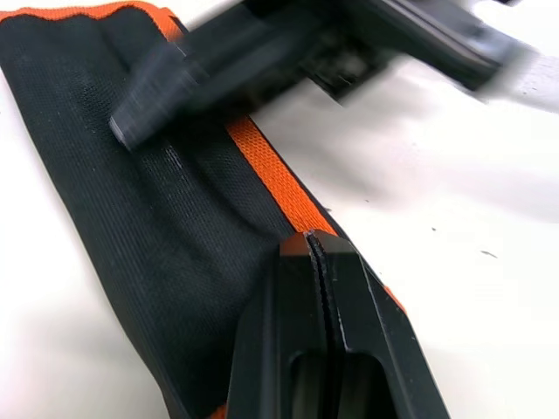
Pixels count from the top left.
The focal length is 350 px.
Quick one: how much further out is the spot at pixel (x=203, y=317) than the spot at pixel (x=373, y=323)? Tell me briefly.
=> Close to 2.4 centimetres.
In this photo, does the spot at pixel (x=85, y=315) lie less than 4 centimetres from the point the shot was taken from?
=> no
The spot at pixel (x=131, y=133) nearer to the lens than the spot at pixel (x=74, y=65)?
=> yes
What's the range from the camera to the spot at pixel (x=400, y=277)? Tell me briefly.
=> Depth: 10.8 centimetres.
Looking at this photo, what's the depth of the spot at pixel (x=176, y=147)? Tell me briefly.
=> Close to 11.0 centimetres.
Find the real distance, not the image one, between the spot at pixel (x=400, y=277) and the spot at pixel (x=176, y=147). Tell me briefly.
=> I'd say 8.2 centimetres.
